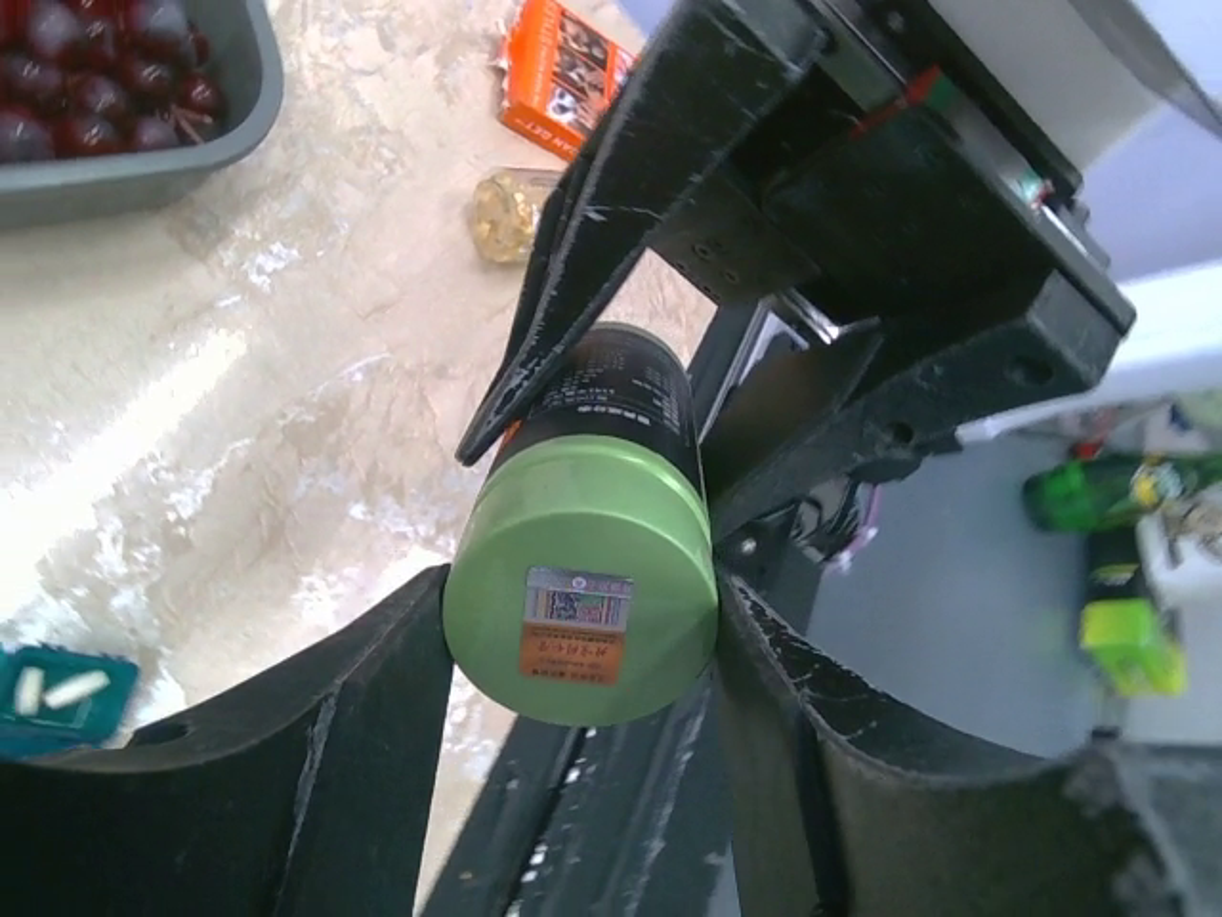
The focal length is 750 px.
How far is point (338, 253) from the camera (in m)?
0.378
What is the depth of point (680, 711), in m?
0.080
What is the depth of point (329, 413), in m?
0.354
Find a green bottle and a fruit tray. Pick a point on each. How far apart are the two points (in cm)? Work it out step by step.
Green bottle: pixel (1110, 491), depth ~ 70.4 cm
Fruit tray: pixel (69, 190), depth ~ 26.0 cm
Offset across the image ~ 67.2 cm
Depth offset = 70.4 - 26.0 = 44.4 cm
Total distance = sqrt(offset across the image**2 + depth offset**2) = sqrt(67.2**2 + 44.4**2) = 80.5 cm
